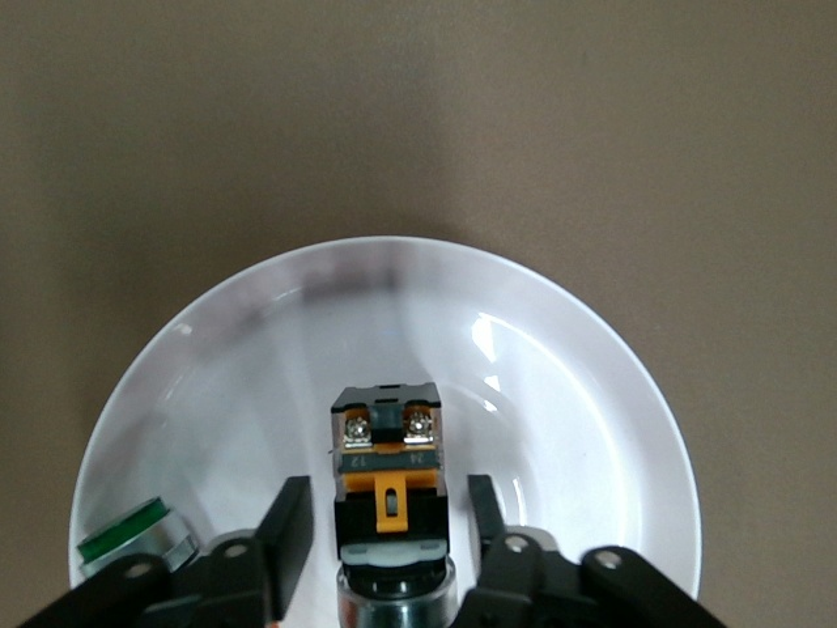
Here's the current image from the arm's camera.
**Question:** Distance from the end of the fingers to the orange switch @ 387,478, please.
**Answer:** 1.6 inches

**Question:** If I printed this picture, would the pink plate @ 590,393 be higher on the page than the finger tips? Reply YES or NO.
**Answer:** YES

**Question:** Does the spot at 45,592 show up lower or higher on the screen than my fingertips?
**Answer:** lower

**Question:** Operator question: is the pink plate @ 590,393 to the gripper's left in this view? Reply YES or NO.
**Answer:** NO

